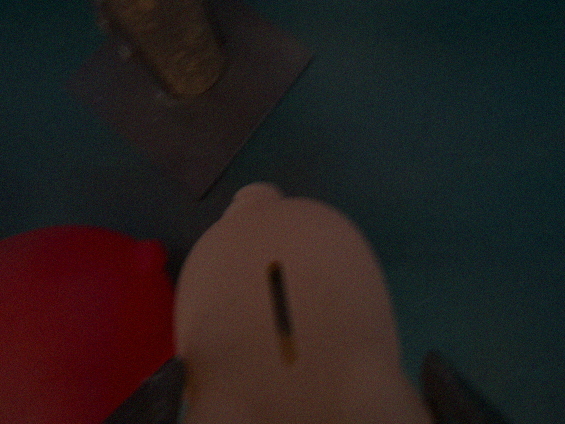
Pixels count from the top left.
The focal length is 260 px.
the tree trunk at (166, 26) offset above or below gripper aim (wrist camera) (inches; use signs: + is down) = -4.0
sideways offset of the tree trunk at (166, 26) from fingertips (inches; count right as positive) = -2.9
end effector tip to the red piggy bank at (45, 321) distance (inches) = 3.9
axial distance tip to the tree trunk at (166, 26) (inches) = 4.1
